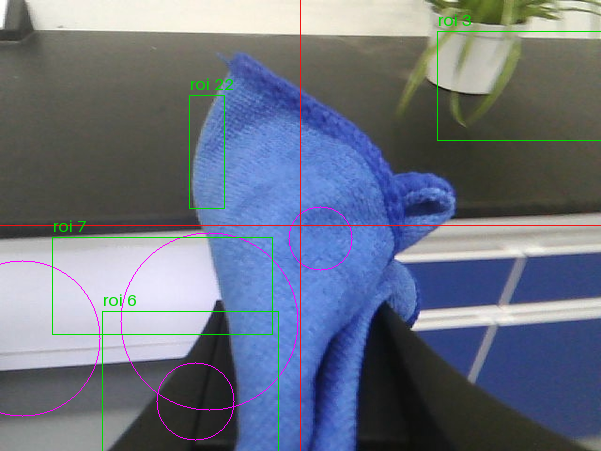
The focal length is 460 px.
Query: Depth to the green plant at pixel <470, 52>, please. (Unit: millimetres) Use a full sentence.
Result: Along the camera's viewing axis, the green plant at pixel <470, 52> is 855 mm out.
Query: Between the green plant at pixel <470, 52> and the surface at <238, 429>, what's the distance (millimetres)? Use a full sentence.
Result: Taking depth into account, the green plant at pixel <470, 52> and the surface at <238, 429> are 902 mm apart.
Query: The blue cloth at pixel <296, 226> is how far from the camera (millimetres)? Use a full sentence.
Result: The distance between the lens and the blue cloth at pixel <296, 226> is 102 mm.
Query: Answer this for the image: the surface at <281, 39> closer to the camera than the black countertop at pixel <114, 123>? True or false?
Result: False
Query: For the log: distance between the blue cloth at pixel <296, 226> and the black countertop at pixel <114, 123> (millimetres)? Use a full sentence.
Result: The straight-line distance between the blue cloth at pixel <296, 226> and the black countertop at pixel <114, 123> is 684 mm.
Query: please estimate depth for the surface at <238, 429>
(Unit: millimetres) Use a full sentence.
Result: The distance between the lens and the surface at <238, 429> is 77 mm.
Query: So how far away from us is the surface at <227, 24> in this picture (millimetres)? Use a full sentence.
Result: The surface at <227, 24> lies at roughly 1140 mm from the camera.
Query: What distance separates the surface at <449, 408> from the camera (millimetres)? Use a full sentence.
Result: The depth of the surface at <449, 408> is 72 mm.
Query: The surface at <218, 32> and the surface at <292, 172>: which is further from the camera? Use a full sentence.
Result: Comparing how far the surface at <218, 32> and the surface at <292, 172> are from the camera, the farther is the surface at <218, 32>.
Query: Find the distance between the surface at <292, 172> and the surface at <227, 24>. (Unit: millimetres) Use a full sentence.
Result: In the real scene, the surface at <292, 172> and the surface at <227, 24> are separated by 1136 mm, point to point.
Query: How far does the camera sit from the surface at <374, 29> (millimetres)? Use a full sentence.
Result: The image puts the surface at <374, 29> at a depth of 1204 mm.
